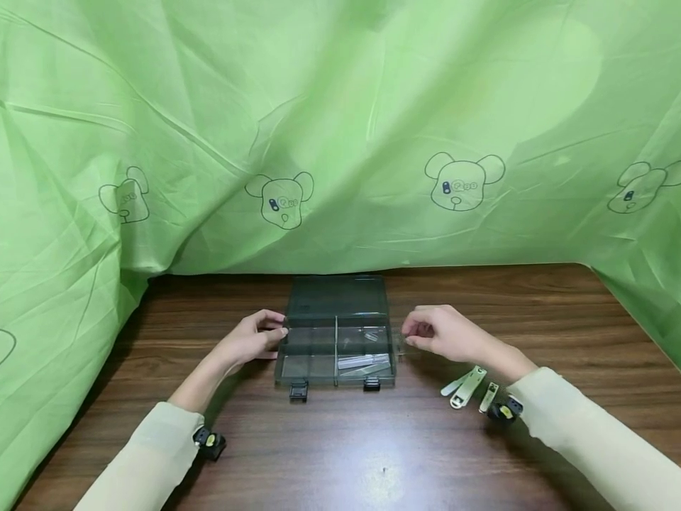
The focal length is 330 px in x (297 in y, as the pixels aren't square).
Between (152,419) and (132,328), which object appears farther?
(132,328)

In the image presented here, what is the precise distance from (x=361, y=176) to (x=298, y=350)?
0.355 m

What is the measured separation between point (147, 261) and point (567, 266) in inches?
35.10

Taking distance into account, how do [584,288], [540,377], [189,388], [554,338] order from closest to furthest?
[540,377] < [189,388] < [554,338] < [584,288]

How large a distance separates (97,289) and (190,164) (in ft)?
0.818

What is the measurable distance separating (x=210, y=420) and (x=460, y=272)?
1.883 feet

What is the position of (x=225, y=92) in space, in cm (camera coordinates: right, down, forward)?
(-14.6, -22.9, 42.0)

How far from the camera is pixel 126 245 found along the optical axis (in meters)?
0.619

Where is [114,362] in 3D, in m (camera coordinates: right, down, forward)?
(-0.407, 0.213, 0.601)

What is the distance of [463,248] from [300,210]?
335mm

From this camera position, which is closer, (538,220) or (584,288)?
(538,220)

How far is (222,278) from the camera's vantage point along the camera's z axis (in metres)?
0.760

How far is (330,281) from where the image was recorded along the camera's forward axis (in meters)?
0.723

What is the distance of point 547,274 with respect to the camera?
0.728 meters

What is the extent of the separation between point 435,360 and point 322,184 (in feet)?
1.254

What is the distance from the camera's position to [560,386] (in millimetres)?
384

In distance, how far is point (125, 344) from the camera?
628 mm

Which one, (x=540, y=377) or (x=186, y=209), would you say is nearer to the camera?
(x=540, y=377)

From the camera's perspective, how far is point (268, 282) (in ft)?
2.490

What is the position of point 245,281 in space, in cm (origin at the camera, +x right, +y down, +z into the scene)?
(-21.8, 6.7, 75.6)

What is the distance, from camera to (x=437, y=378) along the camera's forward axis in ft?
1.797

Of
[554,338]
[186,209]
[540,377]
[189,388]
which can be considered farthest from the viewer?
[554,338]

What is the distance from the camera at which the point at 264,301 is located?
0.716m
